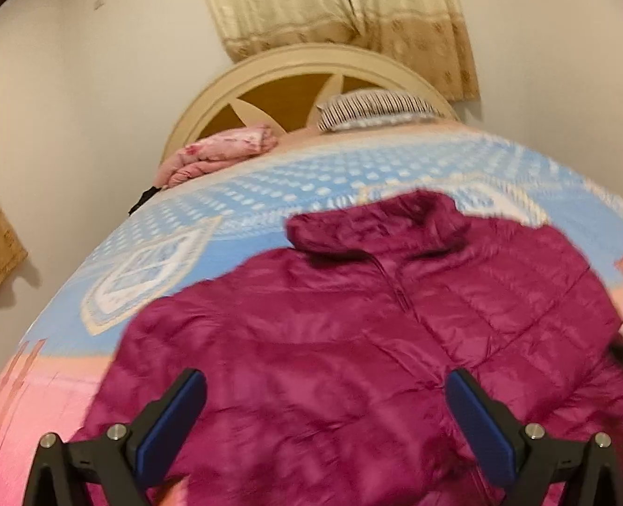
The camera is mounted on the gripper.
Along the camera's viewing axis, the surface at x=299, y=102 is 145.5 cm out.
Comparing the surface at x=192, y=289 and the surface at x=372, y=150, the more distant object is the surface at x=372, y=150.
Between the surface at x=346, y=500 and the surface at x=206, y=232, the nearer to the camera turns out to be the surface at x=346, y=500.
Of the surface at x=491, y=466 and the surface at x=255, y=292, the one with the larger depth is the surface at x=255, y=292.
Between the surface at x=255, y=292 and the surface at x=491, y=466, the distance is 25.3 cm.
